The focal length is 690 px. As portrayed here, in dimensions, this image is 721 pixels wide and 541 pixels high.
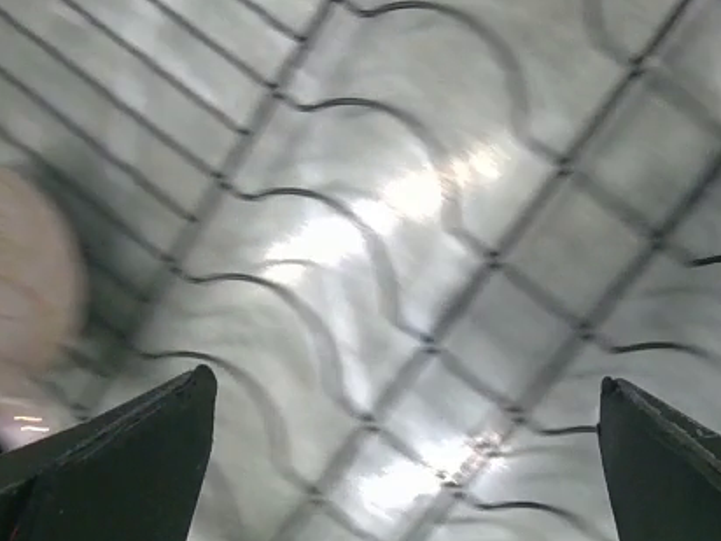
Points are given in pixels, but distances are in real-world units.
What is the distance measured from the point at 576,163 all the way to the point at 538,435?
0.319 feet

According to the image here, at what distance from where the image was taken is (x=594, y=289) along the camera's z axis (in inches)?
9.05

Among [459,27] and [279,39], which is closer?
[459,27]

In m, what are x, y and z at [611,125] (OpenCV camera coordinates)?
(0.084, -0.048, 0.223)

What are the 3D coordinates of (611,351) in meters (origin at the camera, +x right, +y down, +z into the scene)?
(0.088, 0.028, 0.230)

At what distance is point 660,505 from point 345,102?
0.184m

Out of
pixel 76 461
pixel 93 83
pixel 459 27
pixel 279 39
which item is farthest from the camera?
pixel 93 83

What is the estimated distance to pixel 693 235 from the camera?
0.218 m

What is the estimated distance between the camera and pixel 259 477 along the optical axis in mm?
278

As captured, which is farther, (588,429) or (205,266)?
(205,266)

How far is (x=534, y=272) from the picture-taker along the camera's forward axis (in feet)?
0.773

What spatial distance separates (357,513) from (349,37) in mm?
179

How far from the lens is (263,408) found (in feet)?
0.899

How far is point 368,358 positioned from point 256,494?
3.03 inches

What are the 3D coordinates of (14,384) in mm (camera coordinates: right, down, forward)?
(-126, 42, 262)

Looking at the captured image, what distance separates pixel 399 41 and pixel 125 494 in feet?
0.596

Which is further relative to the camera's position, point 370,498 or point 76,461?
point 370,498

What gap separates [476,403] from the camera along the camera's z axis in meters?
0.247

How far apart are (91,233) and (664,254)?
219 mm

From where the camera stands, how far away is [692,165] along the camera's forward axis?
21.6 cm

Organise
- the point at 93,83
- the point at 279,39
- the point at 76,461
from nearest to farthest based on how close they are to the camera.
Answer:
the point at 76,461 < the point at 279,39 < the point at 93,83

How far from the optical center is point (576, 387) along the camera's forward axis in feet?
0.772

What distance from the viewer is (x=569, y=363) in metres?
0.235
